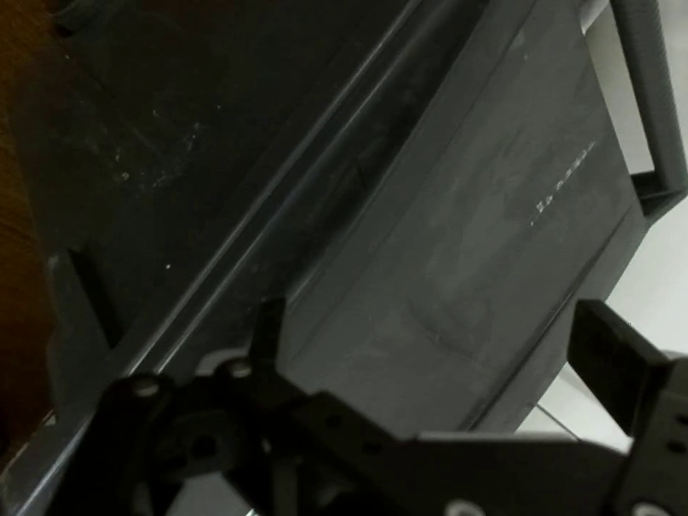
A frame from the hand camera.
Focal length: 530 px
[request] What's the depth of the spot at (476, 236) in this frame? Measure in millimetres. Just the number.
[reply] 446
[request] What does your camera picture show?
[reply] It shows a close view of a big, dark, scuffed object with flat panels and ridges, with my black gripper in front of it.
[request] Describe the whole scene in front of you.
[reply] A large dark grey or black object with flat, scuffed panels and long ridges runs diagonally across the view. There is a dark brown surface along the left edge and a pale, whitish surface on the right. My black gripper covers much of the bottom.
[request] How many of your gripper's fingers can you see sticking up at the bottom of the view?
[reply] Two fingers.
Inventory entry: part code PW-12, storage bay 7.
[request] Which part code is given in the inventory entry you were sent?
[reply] The part code is PW-12.
